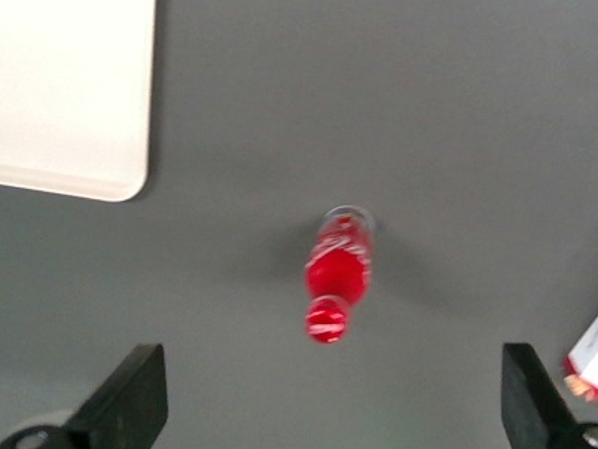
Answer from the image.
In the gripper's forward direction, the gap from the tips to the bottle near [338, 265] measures 30 cm.
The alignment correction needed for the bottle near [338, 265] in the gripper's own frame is 1 cm left and 7 cm down.
